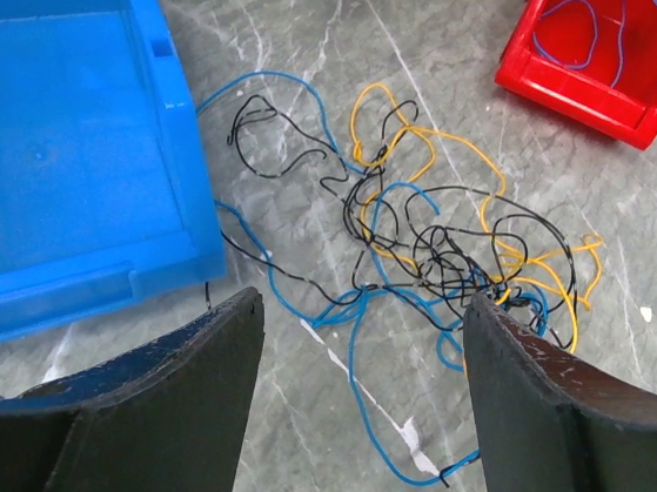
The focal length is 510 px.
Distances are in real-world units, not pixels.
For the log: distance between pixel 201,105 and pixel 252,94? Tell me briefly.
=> The distance is about 0.04 metres.
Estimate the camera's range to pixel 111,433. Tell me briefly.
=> That's 0.07 metres.
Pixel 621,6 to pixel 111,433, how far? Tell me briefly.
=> ~0.51 metres
